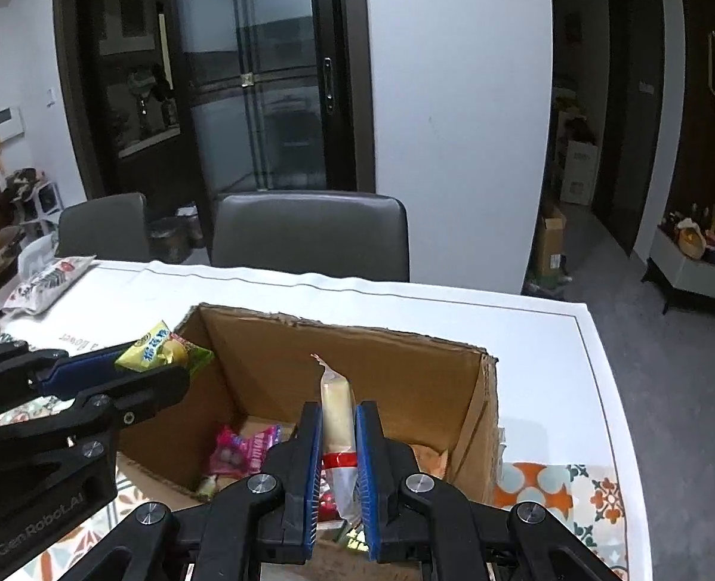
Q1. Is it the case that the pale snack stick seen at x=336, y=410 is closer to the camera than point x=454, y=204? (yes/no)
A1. Yes.

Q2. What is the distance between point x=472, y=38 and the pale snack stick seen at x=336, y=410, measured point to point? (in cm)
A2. About 121.7 cm.

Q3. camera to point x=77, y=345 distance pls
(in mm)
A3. About 471 mm.

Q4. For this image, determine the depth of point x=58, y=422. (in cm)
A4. About 8.1 cm.

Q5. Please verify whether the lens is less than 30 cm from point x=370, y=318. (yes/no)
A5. No.

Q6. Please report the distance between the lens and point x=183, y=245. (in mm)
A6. About 2206 mm.

